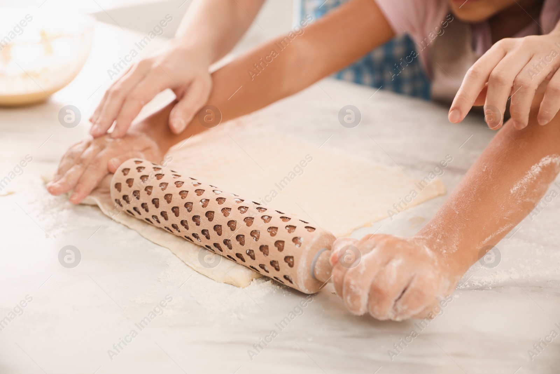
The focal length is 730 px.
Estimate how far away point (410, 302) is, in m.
0.532
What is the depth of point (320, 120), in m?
0.938
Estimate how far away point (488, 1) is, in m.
0.846
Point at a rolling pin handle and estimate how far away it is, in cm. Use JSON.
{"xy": [321, 266], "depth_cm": 57.2}
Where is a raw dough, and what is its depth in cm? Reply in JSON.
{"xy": [260, 180], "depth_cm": 74.8}
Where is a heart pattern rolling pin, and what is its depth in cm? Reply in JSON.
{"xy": [225, 224], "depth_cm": 61.2}
